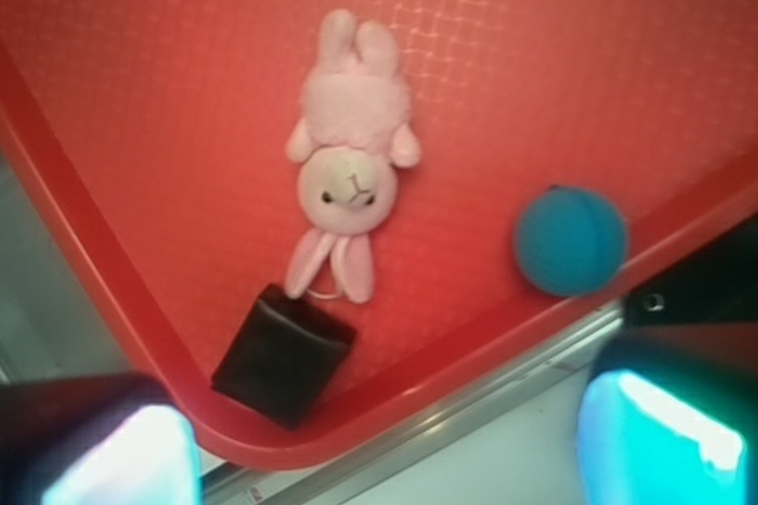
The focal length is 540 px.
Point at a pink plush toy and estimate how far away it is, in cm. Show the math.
Pixel: (351, 135)
Opposite edges: (319, 270), (388, 31)
Size in the image = sqrt((388 - 319)^2 + (270 - 31)^2) = 249 px
Physical size: about 9.4 cm
Distance from the camera = focal length * physical size / size in the image = 540 * 9.4 / 249 = 20.4 cm
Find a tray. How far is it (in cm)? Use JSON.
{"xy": [666, 18], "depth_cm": 21.4}
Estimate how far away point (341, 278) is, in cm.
20.8
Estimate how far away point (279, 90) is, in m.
0.226
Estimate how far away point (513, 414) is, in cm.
23.2
